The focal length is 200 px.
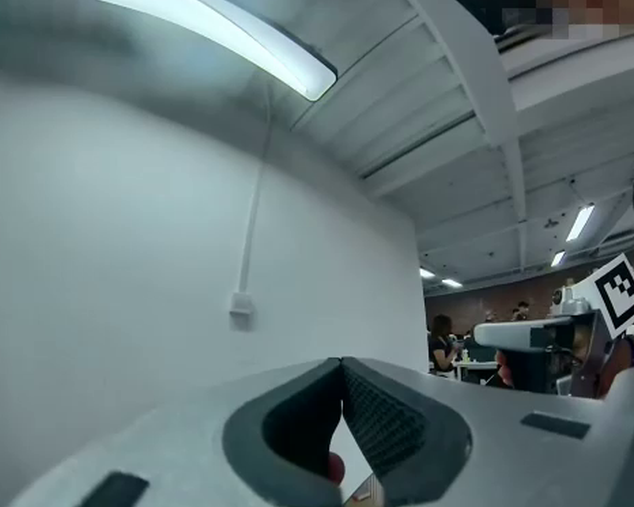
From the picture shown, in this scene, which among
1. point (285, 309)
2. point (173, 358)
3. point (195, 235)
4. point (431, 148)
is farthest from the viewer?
point (431, 148)

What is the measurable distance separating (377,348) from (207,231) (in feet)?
4.60

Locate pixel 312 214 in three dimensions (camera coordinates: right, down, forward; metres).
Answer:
(-0.035, -0.271, 1.395)

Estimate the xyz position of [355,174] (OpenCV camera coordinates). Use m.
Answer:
(0.372, -0.783, 1.924)

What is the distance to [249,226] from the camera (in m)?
1.07

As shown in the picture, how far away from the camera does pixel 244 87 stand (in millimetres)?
1136

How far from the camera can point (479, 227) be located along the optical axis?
2643 millimetres

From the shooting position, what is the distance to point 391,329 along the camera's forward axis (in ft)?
5.34

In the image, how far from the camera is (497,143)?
1.07 m

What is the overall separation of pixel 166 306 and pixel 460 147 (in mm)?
2062

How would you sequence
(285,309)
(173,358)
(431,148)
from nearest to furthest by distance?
(173,358) < (285,309) < (431,148)

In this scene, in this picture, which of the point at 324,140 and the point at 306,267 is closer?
the point at 306,267

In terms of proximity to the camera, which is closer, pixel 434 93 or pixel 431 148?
pixel 434 93

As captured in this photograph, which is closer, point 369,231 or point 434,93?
point 434,93

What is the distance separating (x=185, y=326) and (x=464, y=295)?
6262 millimetres

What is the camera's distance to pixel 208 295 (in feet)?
2.79

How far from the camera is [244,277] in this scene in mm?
979

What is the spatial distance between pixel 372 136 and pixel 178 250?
5.063 ft

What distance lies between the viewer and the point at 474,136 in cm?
116.5

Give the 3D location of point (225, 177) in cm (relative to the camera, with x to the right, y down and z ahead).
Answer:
(-50.0, -41.0, 104.3)

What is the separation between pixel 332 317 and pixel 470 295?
5461 millimetres

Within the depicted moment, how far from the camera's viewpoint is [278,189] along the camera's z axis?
1259 millimetres

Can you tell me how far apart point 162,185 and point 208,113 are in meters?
0.59
